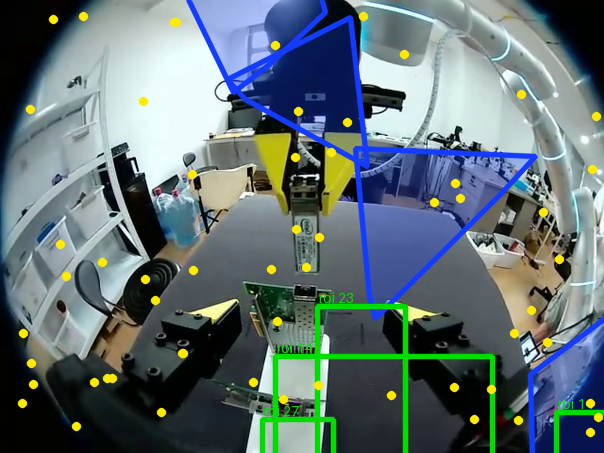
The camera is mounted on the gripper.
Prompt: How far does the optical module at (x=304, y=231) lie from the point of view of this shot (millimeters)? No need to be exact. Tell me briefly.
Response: Maybe 135 millimeters.

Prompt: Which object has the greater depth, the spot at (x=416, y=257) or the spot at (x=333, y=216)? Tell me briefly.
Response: Farther: the spot at (x=333, y=216)

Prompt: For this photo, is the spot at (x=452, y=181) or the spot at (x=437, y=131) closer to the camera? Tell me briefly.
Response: Looks like the spot at (x=452, y=181).

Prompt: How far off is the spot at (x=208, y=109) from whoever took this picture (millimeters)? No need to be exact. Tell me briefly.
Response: Depth: 2142 millimeters.

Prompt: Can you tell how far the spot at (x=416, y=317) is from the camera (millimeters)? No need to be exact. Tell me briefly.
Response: It's about 75 millimeters away.

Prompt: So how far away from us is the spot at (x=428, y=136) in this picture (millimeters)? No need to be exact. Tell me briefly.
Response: The spot at (x=428, y=136) sits about 1801 millimeters away.

